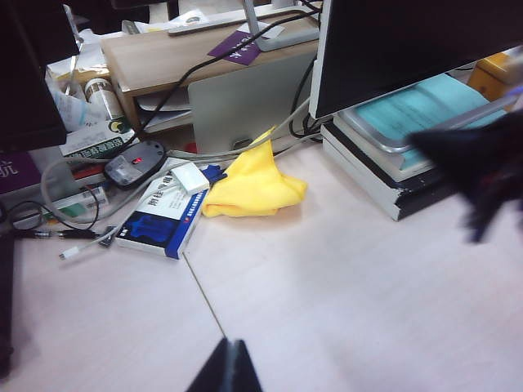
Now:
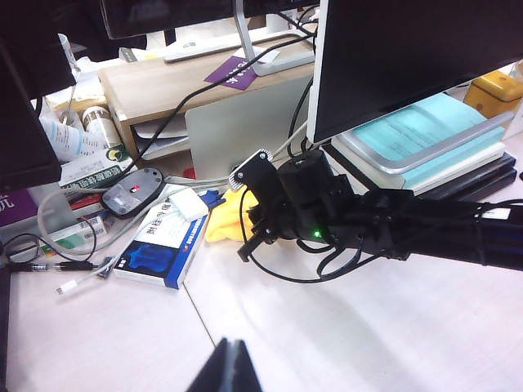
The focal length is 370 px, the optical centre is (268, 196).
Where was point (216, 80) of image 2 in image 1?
[219, 54]
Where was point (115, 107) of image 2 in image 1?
[118, 78]
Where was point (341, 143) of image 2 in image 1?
[343, 121]
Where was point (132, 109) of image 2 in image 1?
[135, 81]
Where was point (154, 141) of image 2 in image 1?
[156, 114]
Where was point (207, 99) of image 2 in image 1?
[210, 72]
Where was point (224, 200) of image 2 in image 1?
[225, 175]
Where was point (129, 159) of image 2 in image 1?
[131, 131]
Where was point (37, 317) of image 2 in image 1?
[40, 281]
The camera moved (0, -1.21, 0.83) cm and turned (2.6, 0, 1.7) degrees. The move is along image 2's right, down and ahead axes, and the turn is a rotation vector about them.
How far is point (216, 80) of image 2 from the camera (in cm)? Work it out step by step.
Same point in image 1: (219, 54)
Lens distortion: small
With the camera's turn undone = (219, 54) rotated by (-2.6, 0, -1.7) degrees = (216, 74)
Disparity in y = 74 - 80 = -6 px, too small to triangulate
Depth ≈ 70.8 cm
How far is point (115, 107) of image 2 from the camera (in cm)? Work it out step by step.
Same point in image 1: (118, 78)
Lens distortion: small
With the camera's turn undone = (118, 78) rotated by (-2.6, 0, -1.7) degrees = (117, 101)
Disparity in y = 101 - 107 = -6 px, too small to triangulate
Depth ≈ 63.3 cm
